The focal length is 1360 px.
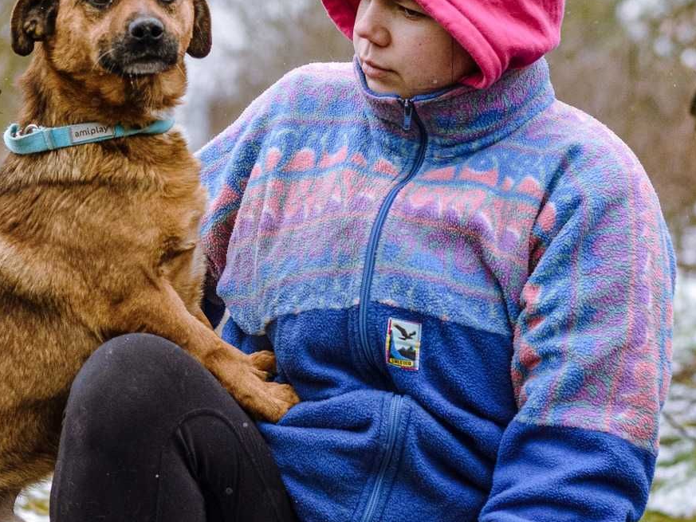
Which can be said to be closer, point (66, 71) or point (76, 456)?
point (76, 456)

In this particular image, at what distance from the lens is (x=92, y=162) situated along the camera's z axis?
3098 mm

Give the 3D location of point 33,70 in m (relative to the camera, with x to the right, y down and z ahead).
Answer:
(-0.76, -0.47, 3.24)

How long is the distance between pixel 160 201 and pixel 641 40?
45.6ft

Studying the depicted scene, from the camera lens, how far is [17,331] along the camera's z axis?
2.88 metres

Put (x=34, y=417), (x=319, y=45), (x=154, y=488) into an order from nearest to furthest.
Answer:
(x=154, y=488)
(x=34, y=417)
(x=319, y=45)

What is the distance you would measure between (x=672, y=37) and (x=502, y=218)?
306 inches

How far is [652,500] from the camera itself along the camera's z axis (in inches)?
277

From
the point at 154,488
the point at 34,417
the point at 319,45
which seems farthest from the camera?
the point at 319,45

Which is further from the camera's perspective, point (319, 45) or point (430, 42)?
point (319, 45)

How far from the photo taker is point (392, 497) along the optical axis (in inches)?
99.7

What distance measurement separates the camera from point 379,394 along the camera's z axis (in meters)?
2.55

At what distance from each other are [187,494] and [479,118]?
0.90m

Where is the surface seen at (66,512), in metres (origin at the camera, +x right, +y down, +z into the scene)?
(-0.50, 0.45, 2.40)

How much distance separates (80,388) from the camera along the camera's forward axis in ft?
8.08

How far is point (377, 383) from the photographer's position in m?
2.63

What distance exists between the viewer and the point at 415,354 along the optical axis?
2.57 m

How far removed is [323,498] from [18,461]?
0.70 m

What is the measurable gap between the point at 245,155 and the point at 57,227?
46 cm

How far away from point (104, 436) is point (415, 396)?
1.93 ft

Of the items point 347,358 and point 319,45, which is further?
point 319,45

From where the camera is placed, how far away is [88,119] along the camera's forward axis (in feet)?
10.4

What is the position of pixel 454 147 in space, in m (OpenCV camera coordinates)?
(0.20, -0.22, 2.65)
